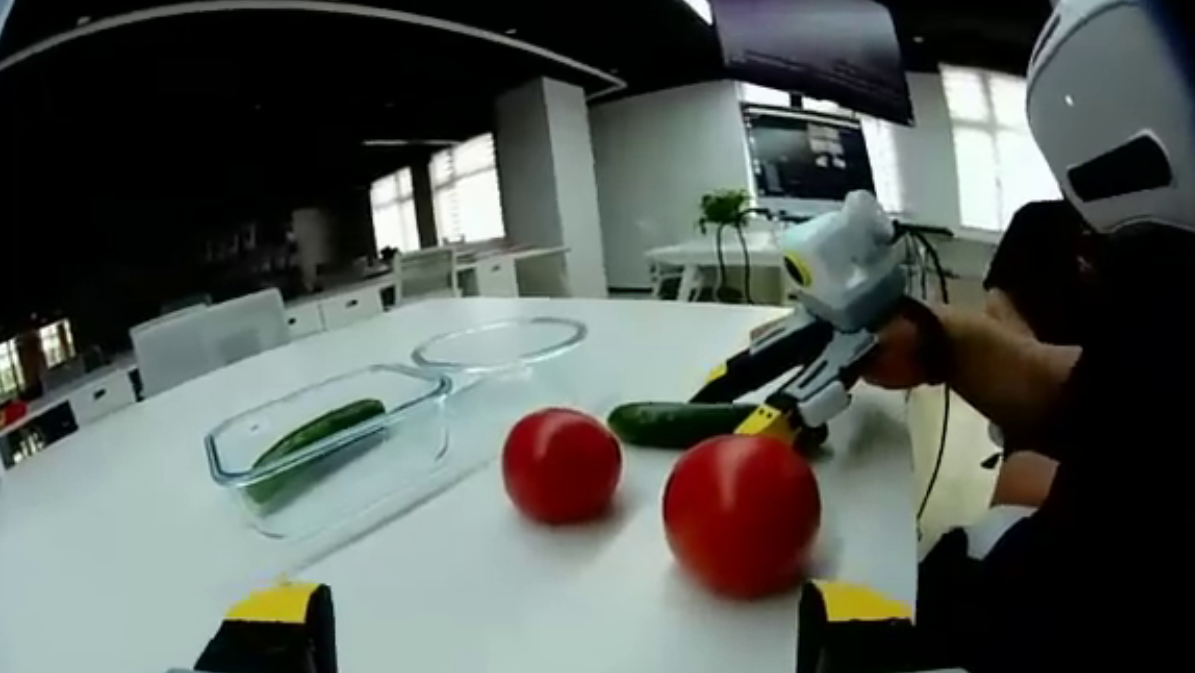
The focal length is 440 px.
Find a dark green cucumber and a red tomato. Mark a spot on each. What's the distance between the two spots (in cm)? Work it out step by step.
Dark green cucumber: at (284, 480), depth ≈ 23.5 cm
Red tomato: at (561, 459), depth ≈ 22.7 cm
Difference across the image ≈ 17.9 cm
Depth difference = 23.5 - 22.7 = 0.8 cm
Total distance = √(difference across the image² + depth difference²) = √(17.9² + 0.8²) = 17.9 cm
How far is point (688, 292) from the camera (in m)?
2.23
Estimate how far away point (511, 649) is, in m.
0.16
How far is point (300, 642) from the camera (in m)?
0.07
